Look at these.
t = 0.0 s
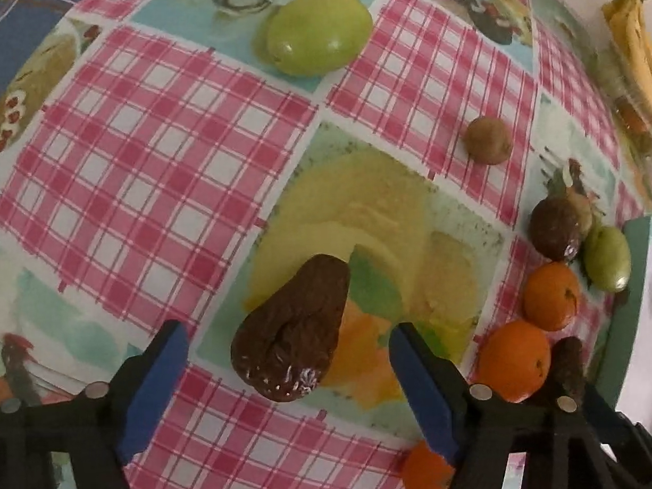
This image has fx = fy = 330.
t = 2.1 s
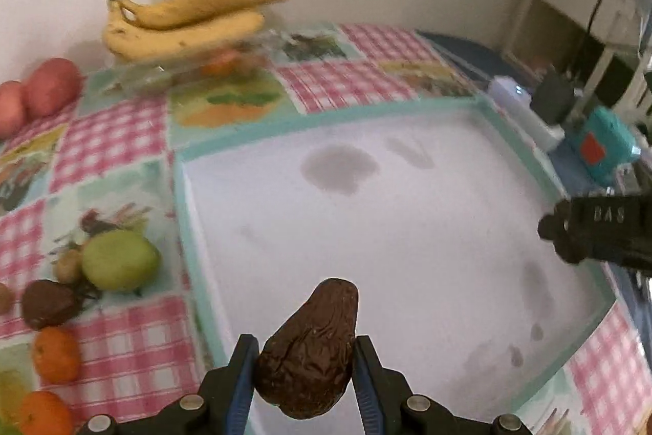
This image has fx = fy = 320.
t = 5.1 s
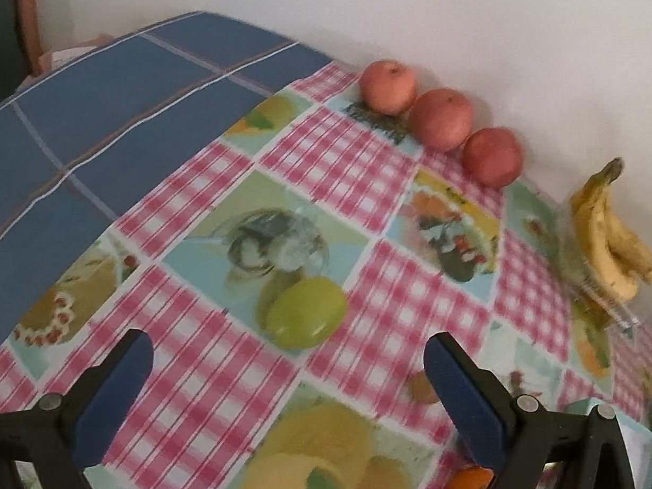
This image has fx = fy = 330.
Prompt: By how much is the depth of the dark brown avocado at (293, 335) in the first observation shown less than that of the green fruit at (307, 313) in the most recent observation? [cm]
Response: 8.2 cm

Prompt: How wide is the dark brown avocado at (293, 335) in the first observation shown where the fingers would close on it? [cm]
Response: 2.8 cm

